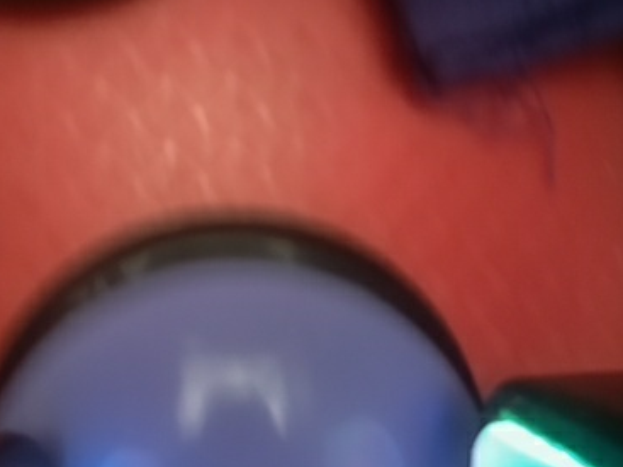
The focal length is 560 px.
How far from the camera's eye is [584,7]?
9.4cm

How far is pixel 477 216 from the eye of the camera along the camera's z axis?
109 millimetres

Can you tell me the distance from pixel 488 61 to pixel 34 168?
3.10 inches

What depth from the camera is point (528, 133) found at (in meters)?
0.112

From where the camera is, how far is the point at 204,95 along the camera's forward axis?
0.328 ft

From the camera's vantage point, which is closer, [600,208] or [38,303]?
[38,303]

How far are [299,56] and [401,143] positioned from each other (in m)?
0.025

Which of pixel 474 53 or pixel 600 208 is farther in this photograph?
pixel 600 208

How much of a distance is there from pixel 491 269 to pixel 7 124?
92 mm

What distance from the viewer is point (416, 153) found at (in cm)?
10.7

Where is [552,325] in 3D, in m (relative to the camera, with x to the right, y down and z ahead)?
(0.048, 0.018, 0.111)

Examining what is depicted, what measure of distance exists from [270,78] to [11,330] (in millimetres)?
64

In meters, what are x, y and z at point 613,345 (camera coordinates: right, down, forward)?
(0.062, 0.023, 0.114)

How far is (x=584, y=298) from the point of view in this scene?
113mm

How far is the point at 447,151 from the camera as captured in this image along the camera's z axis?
10.8cm

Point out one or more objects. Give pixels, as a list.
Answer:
- purple button [236,440]

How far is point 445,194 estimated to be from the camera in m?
0.108
